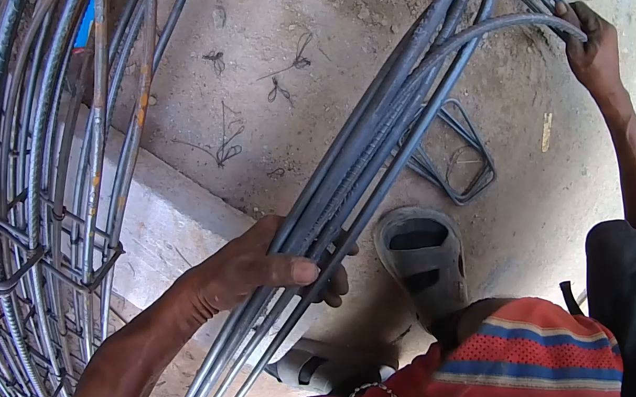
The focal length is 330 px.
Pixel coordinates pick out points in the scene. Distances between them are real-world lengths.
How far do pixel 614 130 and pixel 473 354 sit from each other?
303mm

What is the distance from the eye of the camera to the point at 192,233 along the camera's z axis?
356mm

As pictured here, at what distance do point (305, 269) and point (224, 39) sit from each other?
297 millimetres

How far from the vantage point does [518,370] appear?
0.365ft

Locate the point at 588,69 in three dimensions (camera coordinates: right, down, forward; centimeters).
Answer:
(27.0, -12.6, 22.1)

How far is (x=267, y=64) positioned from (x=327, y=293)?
263 mm

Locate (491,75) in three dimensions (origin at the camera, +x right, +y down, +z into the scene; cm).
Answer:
(22.6, -16.0, 35.8)

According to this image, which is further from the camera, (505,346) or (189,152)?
(189,152)

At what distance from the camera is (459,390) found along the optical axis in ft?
0.400

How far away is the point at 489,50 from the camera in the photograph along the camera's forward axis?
0.345 metres

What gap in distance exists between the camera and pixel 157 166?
376mm

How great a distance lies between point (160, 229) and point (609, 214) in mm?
753

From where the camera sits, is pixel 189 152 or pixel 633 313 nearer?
pixel 633 313

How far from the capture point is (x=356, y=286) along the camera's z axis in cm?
49.3

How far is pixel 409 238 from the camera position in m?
0.436

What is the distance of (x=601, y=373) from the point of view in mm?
90

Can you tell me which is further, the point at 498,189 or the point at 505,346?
the point at 498,189

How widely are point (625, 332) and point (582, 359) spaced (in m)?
0.060

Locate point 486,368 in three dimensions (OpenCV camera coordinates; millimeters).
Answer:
(74, 80, 118)

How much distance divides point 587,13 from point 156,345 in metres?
0.499

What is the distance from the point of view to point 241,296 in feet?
0.683
